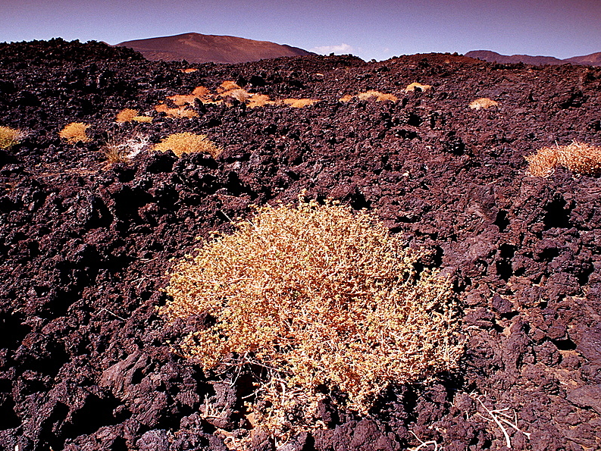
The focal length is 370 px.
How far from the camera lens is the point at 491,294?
111 inches

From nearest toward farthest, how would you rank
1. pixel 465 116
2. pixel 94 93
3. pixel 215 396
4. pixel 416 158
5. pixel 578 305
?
pixel 215 396
pixel 578 305
pixel 416 158
pixel 465 116
pixel 94 93

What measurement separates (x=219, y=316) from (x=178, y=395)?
0.53 meters

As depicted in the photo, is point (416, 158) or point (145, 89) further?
point (145, 89)

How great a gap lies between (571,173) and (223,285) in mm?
4331

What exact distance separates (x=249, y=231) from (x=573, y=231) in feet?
9.24

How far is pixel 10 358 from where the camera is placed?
7.28ft

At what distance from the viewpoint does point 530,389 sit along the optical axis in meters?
2.14

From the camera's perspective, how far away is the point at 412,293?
8.00 ft

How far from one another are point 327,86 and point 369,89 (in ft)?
5.93

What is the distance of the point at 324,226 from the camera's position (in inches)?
112

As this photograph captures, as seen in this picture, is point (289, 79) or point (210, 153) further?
point (289, 79)

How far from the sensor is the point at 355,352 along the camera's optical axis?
2054 mm

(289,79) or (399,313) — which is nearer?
(399,313)

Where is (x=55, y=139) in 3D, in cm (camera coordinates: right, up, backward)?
(-415, 145, -632)

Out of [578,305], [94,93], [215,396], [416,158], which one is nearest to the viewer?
[215,396]

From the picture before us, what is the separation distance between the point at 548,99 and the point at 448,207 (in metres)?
5.75

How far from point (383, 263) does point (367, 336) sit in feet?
2.07

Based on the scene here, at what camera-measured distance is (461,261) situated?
3.07 m

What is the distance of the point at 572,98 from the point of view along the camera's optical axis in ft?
24.0

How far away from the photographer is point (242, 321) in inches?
90.1

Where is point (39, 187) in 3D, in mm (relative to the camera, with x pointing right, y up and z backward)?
(-2765, 402, -3943)

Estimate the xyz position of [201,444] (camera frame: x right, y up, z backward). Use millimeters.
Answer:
(-495, -1093, -1850)
